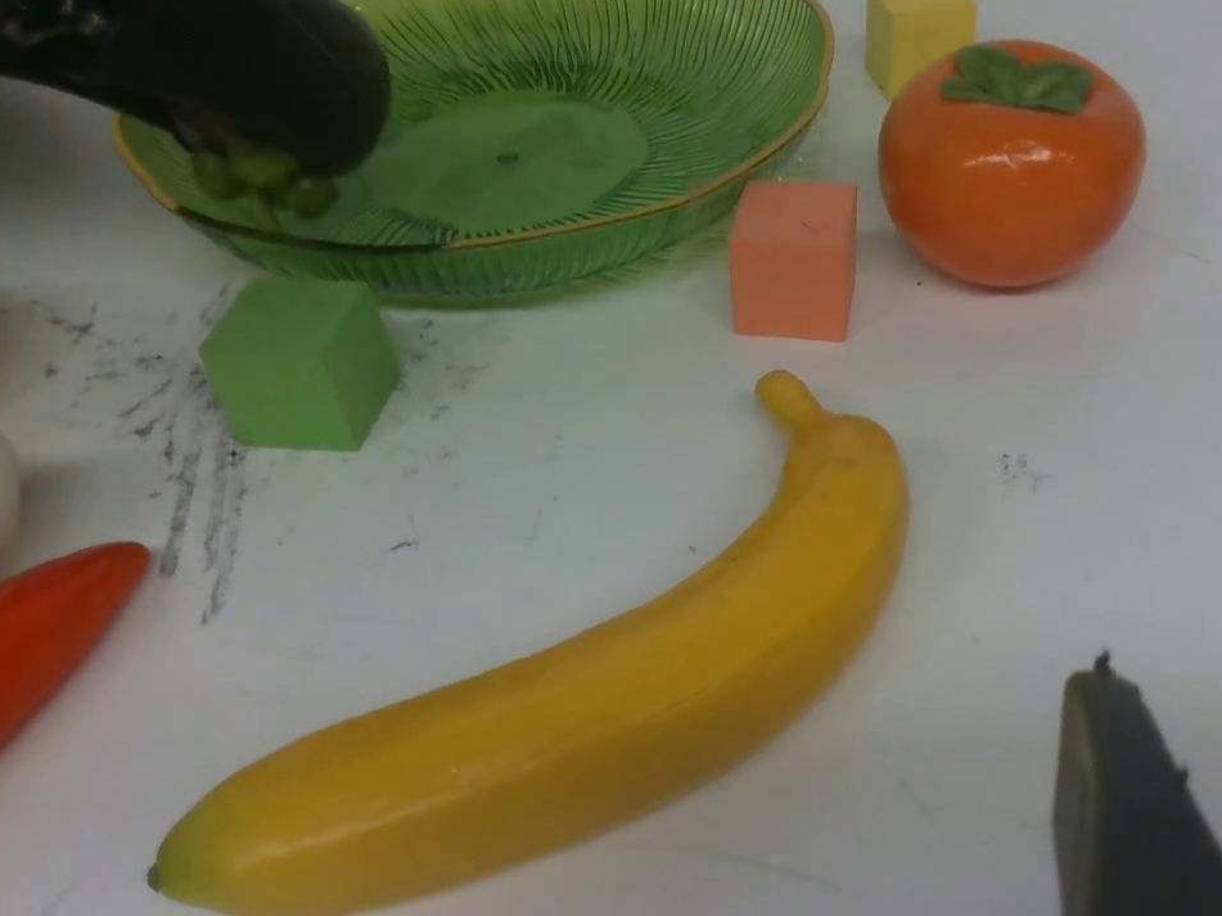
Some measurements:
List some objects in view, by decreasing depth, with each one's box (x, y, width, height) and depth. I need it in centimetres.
1. orange cube block: [729, 181, 128, 161], 33.2 cm
2. orange persimmon: [879, 40, 267, 249], 32.6 cm
3. green cube block: [200, 279, 200, 173], 30.7 cm
4. yellow banana: [149, 371, 759, 545], 22.0 cm

